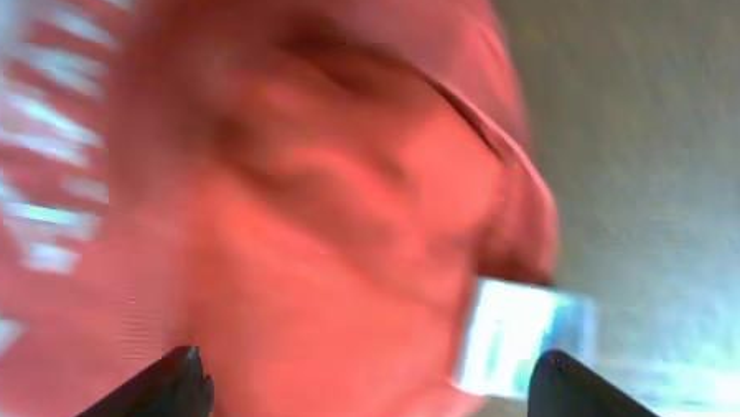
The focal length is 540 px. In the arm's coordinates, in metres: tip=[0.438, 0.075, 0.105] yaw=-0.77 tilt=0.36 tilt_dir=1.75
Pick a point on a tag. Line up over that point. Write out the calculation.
Tag: pixel (521, 338)
Where the gripper would land: (448, 224)
Offset right in the image ≈ 0.028 m
Offset up in the image ≈ -0.044 m
Image right, in the arm's axes = (cos(yaw), sin(yaw)) = (cos(-0.77), sin(-0.77)) = (0.718, -0.696)
Image up, in the arm's axes = (-sin(yaw), cos(yaw)) = (0.696, 0.718)
Move = offset right · image right + offset up · image up = 0.028 · (0.718, -0.696) + (-0.044) · (0.696, 0.718) = (-0.011, -0.051) m
New position = tip + move = (0.438, 0.075) + (-0.011, -0.051) = (0.427, 0.024) m
Length of the move = √((-0.011)² + (-0.051)²) = 0.052 m
Lined up already (within 0.02 m)? 0.052 ≥ 0.02, so no
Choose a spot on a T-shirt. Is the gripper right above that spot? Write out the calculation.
T-shirt: pixel (290, 198)
Where the gripper would land: (448, 224)
Offset right in the image ≈ -0.051 m
Offset up in the image ≈ 0.009 m
Image right, in the arm's axes = (cos(yaw), sin(yaw)) = (cos(-0.77), sin(-0.77)) = (0.718, -0.696)
Image up, in the arm's axes = (-sin(yaw), cos(yaw)) = (0.696, 0.718)
Move = offset right · image right + offset up · image up = -0.051 · (0.718, -0.696) + 0.009 · (0.696, 0.718) = (-0.030, 0.042) m
New position = tip + move = (0.438, 0.075) + (-0.030, 0.042) = (0.408, 0.117) m
Length of the move = √((-0.030)² + 0.042²) = 0.052 m
Lined up (within 0.02 m)? 0.052 ≥ 0.02, so no
